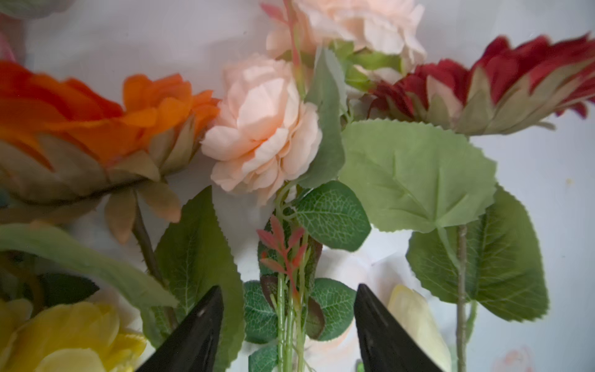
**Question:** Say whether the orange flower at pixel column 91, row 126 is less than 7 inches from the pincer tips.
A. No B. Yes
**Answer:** B. Yes

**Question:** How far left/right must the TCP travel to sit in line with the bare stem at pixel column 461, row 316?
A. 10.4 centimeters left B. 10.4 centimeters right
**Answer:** B. 10.4 centimeters right

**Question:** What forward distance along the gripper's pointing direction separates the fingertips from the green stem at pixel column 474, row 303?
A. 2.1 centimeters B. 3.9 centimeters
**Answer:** A. 2.1 centimeters

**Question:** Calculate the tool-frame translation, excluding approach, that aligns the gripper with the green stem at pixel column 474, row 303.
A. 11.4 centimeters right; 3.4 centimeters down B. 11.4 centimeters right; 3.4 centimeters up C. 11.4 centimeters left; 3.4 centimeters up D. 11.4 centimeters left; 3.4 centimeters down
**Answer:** A. 11.4 centimeters right; 3.4 centimeters down

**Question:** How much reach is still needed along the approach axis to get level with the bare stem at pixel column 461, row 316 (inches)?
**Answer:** 0.6 inches

